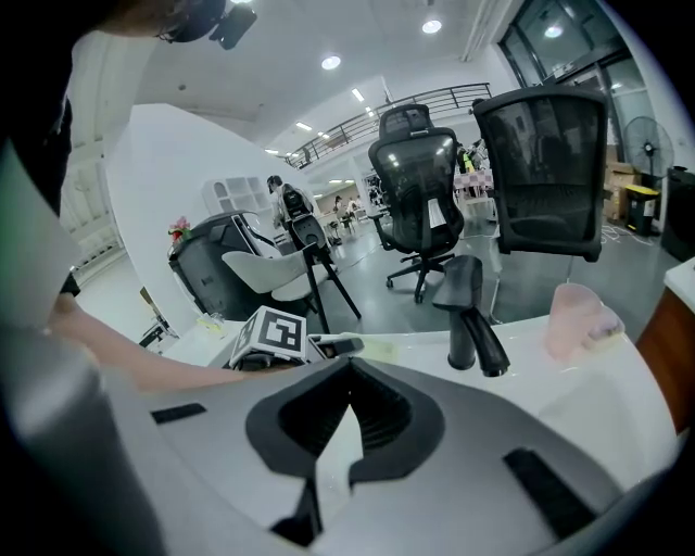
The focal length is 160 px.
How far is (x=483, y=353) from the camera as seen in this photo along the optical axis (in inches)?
4.94

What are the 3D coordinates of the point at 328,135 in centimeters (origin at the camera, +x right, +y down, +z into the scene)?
(-84.1, -527.8, 486.4)

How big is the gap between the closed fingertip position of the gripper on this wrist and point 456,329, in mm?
173

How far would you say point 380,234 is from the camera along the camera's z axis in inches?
45.88

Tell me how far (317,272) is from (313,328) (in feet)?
1.77

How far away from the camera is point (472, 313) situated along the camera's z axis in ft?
0.52

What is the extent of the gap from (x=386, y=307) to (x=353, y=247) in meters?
2.16

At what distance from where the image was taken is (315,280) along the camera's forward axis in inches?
33.48

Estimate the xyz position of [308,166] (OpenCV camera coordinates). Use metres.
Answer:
(-1.508, -3.978, 5.068)

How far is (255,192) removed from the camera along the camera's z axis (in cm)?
237.8

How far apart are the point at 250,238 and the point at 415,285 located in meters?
1.35

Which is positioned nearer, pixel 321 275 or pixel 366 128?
pixel 321 275

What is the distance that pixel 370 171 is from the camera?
16.570ft

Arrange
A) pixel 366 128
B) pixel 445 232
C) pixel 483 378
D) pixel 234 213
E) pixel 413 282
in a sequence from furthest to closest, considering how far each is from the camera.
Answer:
1. pixel 366 128
2. pixel 413 282
3. pixel 234 213
4. pixel 445 232
5. pixel 483 378

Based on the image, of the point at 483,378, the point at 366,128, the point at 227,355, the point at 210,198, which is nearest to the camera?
the point at 483,378

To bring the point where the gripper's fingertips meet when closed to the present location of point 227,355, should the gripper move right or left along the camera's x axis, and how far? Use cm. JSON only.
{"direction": "left", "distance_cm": 45.5}

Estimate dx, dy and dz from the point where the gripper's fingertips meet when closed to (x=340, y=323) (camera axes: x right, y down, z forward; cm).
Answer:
(-7.7, 29.2, 112.4)

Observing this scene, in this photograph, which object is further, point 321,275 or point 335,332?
point 335,332

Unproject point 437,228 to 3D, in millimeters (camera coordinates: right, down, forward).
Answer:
(499, -290, 868)

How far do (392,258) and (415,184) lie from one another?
121.0cm

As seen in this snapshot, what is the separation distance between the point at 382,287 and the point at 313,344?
1301mm

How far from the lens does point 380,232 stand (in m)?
1.16

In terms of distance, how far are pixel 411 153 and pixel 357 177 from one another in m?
5.05

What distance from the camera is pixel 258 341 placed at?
162 mm

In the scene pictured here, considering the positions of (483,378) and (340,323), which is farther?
(340,323)

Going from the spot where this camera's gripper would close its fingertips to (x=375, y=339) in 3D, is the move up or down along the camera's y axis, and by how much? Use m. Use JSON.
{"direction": "down", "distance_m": 0.081}

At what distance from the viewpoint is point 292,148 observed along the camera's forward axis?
5.27m
